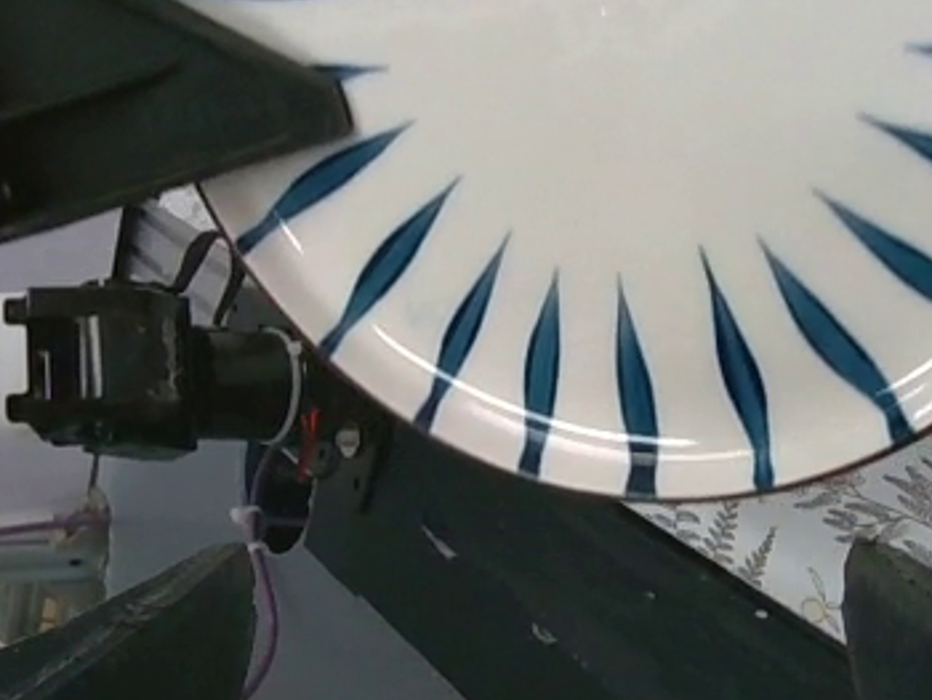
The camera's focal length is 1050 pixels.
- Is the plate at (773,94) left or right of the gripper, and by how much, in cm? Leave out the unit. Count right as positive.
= +4.1
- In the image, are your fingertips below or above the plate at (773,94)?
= below
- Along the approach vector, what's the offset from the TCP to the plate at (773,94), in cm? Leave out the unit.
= 9.0
